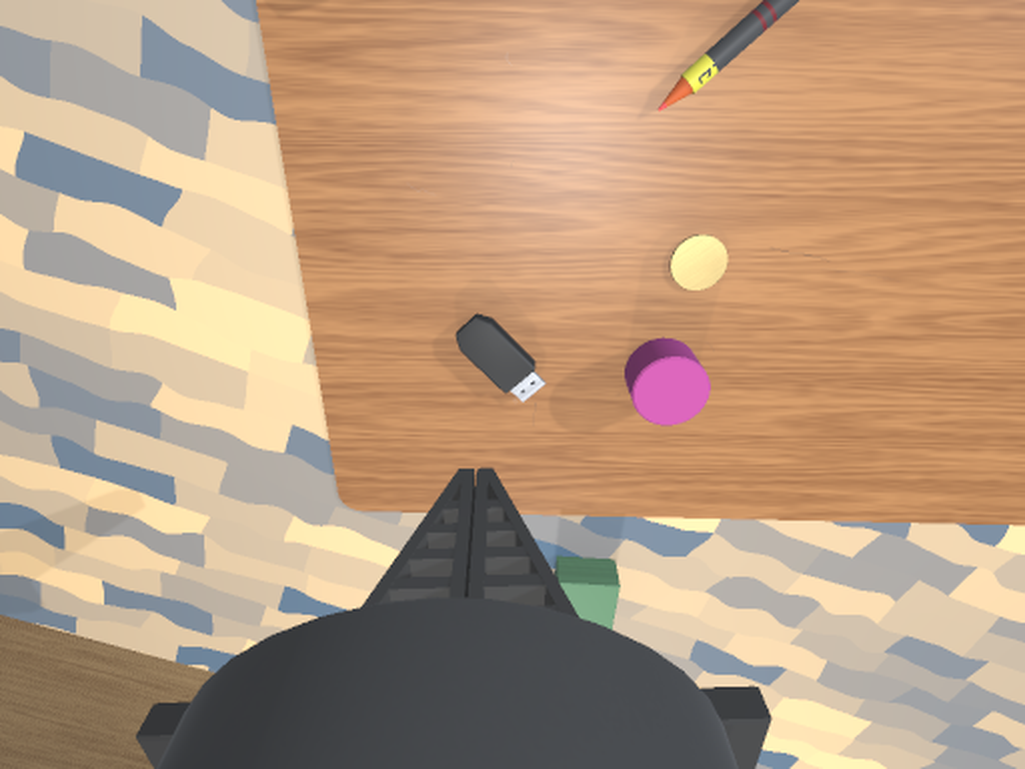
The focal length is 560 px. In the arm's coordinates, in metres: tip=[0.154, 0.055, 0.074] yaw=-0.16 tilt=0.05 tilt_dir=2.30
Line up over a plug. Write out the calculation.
Plug: at (499, 357)
Where the gripper would land: (496, 345)
Gap right in the image ≈ 0.001 m
Gap up in the image ≈ -0.006 m
Image right, in the arm's axes = (cos(yaw), sin(yaw)) = (cos(-0.16), sin(-0.16)) = (0.987, -0.159)
Image up, in the arm's axes = (-sin(yaw), cos(yaw)) = (0.159, 0.987)
Move = gap right × image right + gap up × image up = 0.001 × (0.987, -0.159) + (-0.006) × (0.159, 0.987) = (0.000, -0.006) m
New position = tip + move = (0.154, 0.055) + (0.000, -0.006) = (0.154, 0.049) m
Distance to move = √(0.000² + (-0.006)²) = 0.006 m
Lined up already (within 0.02 m)? 0.006 < 0.02, so yes
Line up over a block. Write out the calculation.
Block: at (589, 587)
Where the gripper would land: (496, 345)
Gap right in the image ≈ 0.045 m
Gap up in the image ≈ -0.133 m
Image right, in the arm's axes = (cos(yaw), sin(yaw)) = (cos(-0.16), sin(-0.16)) = (0.987, -0.159)
Image up, in the arm's axes = (-sin(yaw), cos(yaw)) = (0.159, 0.987)
Move = gap right × image right + gap up × image up = 0.045 × (0.987, -0.159) + (-0.133) × (0.159, 0.987) = (0.023, -0.138) m
New position = tip + move = (0.154, 0.055) + (0.023, -0.138) = (0.177, -0.083) m
Distance to move = √(0.023² + (-0.138)²) = 0.140 m
Lined up already (within 0.02 m)? 0.140 ≥ 0.02, so no
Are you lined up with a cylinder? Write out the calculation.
Cylinder: at (667, 381)
Where the gripper would land: (496, 345)
Gap right in the image ≈ 0.072 m
Gap up in the image ≈ -0.011 m
Image right, in the arm's axes = (cos(yaw), sin(yaw)) = (cos(-0.16), sin(-0.16)) = (0.987, -0.159)
Image up, in the arm's axes = (-sin(yaw), cos(yaw)) = (0.159, 0.987)
Move = gap right × image right + gap up × image up = 0.072 × (0.987, -0.159) + (-0.011) × (0.159, 0.987) = (0.069, -0.022) m
New position = tip + move = (0.154, 0.055) + (0.069, -0.022) = (0.223, 0.033) m
Distance to move = √(0.069² + (-0.022)²) = 0.072 m
Lined up (within 0.02 m)? 0.072 ≥ 0.02, so no
